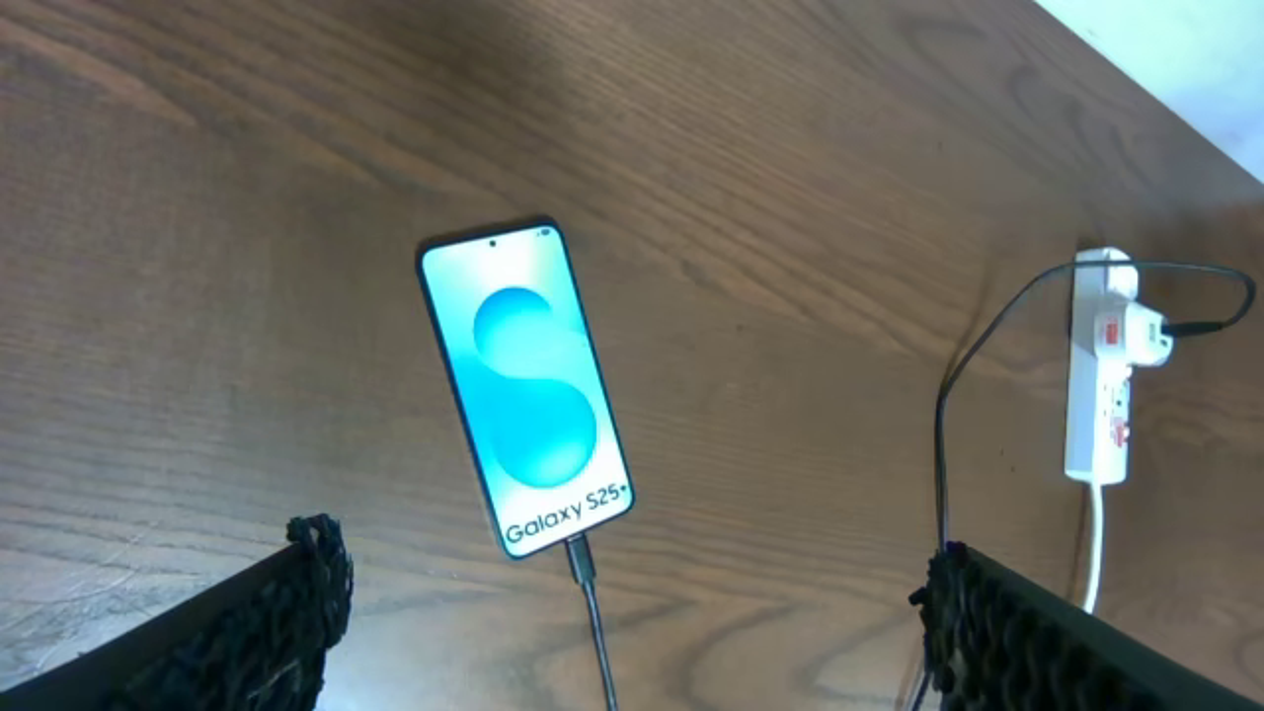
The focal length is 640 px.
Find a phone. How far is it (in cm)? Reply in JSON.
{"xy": [494, 269], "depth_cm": 31.1}
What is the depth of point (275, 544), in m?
0.27
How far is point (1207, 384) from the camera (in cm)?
68.7
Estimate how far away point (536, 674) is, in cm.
32.0
